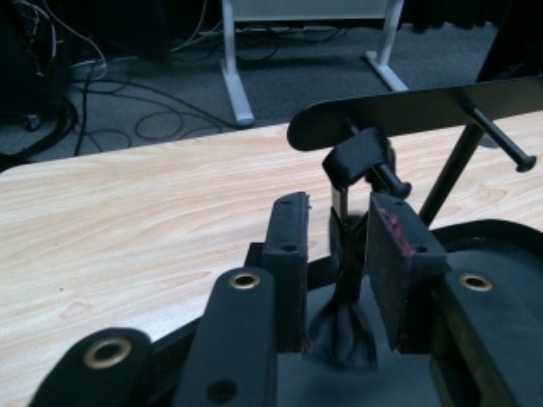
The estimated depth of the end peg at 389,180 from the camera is 4.4in.
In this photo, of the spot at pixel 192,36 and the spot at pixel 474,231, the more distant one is the spot at pixel 192,36.
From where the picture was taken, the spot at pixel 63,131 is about 54.0in away.
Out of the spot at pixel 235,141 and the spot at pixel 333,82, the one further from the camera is the spot at pixel 333,82.
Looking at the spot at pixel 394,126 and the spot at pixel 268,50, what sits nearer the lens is the spot at pixel 394,126.
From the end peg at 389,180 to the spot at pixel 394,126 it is 2.3in.
